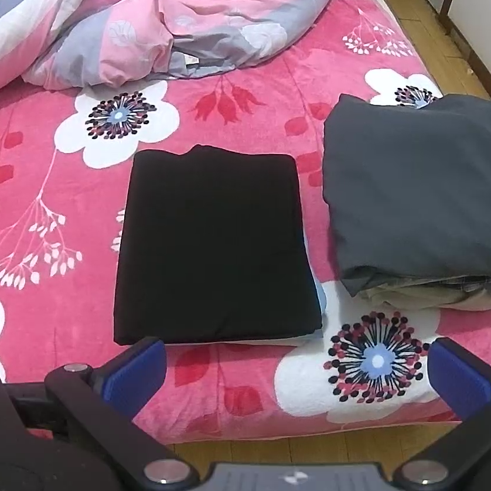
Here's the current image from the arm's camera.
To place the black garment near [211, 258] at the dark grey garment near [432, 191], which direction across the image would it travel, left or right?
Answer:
Right
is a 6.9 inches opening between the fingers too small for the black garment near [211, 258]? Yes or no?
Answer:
Yes
